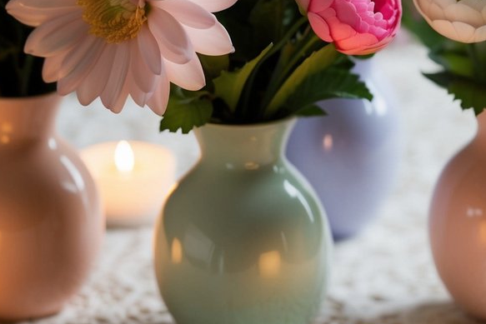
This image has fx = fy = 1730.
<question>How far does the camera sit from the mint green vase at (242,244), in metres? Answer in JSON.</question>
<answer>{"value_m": 0.630}</answer>
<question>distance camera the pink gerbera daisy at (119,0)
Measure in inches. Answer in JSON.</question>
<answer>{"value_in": 22.5}</answer>
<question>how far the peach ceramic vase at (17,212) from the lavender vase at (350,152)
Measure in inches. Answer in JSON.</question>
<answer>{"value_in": 5.9}</answer>
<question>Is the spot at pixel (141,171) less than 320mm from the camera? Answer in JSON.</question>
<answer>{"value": false}</answer>
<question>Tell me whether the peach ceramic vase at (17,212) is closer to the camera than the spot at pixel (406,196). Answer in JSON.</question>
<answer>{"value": true}</answer>
